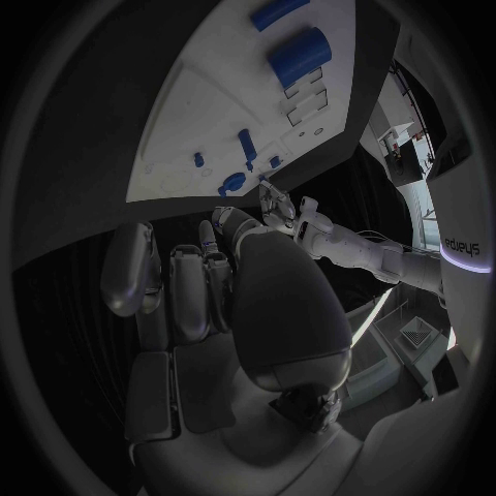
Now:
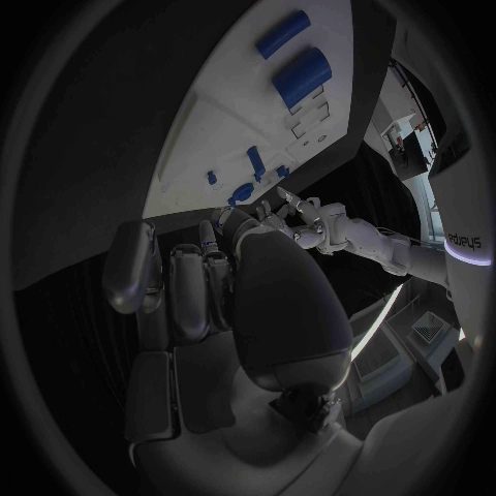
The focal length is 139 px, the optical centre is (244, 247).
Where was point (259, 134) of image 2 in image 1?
[252, 117]
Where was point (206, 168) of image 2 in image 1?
[192, 149]
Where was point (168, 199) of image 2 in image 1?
[153, 183]
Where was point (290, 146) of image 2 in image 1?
[285, 135]
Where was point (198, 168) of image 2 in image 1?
[185, 149]
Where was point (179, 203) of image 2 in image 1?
[165, 187]
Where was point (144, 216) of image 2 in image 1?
[127, 200]
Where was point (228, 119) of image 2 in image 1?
[218, 94]
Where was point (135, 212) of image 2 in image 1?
[119, 194]
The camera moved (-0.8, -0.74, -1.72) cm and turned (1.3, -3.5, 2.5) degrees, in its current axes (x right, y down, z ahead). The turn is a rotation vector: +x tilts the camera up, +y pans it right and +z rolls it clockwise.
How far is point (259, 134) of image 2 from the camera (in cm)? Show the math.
Match in image 1: (252, 117)
Lens distortion: too large to triangulate
Depth ≈ 17.8 cm
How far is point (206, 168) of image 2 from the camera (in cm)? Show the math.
Match in image 1: (192, 149)
Lens distortion: too large to triangulate
Depth ≈ 18.8 cm
